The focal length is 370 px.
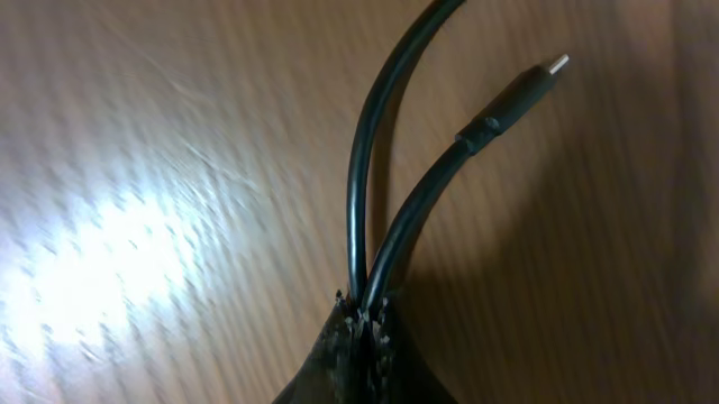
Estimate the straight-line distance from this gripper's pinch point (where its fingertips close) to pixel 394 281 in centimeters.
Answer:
1.7

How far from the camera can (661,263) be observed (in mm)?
99

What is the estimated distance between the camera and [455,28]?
0.300ft

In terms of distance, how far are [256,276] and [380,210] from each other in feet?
0.12

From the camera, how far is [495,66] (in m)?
0.09

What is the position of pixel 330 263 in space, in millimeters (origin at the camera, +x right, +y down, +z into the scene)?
(-7, 17, 97)

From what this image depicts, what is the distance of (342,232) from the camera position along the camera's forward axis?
3.78 inches

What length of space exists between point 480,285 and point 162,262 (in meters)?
0.09

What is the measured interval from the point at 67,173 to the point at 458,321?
4.34 inches

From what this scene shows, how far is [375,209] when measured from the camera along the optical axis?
9.6 centimetres

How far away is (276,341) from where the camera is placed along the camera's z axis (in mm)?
99

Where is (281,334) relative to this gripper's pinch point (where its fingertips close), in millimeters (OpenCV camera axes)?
(-20, 2, 4)

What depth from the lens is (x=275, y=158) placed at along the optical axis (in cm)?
9.4

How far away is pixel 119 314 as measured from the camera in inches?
3.82

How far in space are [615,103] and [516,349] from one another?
2.79 inches

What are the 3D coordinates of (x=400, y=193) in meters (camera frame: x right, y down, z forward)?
(0.012, -0.002, 0.095)

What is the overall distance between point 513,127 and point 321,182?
5.2cm

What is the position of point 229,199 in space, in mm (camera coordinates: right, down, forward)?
(-33, 0, 95)

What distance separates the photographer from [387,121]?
0.09 metres

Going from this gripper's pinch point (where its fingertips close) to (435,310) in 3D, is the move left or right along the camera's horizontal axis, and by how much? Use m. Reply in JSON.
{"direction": "right", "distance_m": 0.022}

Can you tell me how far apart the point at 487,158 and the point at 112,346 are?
112 millimetres
